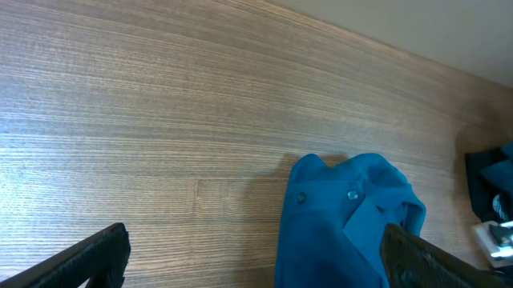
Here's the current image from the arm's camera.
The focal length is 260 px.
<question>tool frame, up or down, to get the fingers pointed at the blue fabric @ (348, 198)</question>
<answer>down</answer>
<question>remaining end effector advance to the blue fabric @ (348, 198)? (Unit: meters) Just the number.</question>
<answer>0.185</answer>
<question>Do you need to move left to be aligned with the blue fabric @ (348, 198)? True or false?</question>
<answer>False.</answer>
